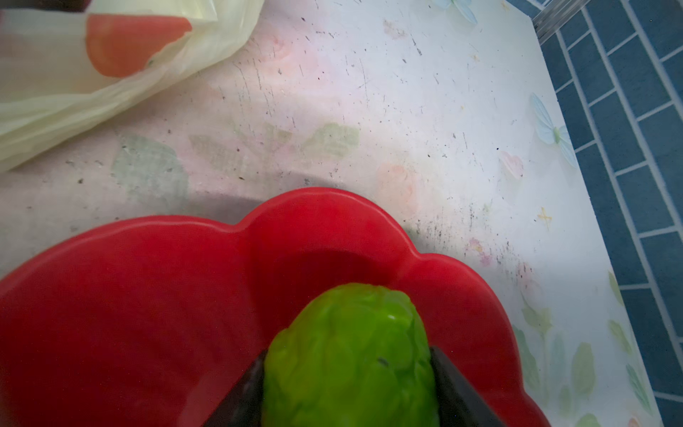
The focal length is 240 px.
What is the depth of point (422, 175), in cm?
21.7
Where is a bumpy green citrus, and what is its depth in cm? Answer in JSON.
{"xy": [347, 325], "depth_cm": 7.0}
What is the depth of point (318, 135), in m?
0.185
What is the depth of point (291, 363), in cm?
6.9
